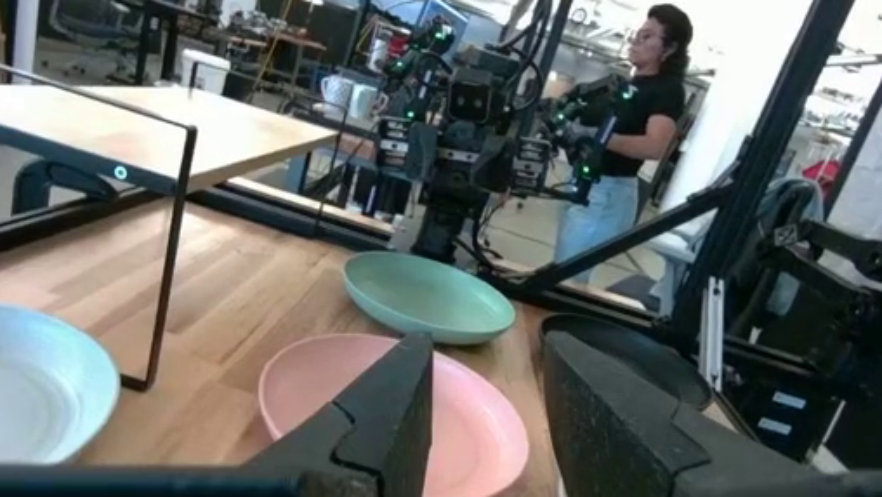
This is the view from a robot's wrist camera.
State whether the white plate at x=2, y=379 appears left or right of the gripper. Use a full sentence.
In this image, the white plate at x=2, y=379 sits on the gripper's left.
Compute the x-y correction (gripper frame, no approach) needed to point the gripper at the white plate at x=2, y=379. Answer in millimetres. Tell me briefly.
The gripper should go 286 millimetres left and 132 millimetres down.
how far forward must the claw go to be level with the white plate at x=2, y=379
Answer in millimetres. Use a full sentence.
Projected onto the approach axis, the distance from the fingertips to the white plate at x=2, y=379 comes to 202 millimetres.
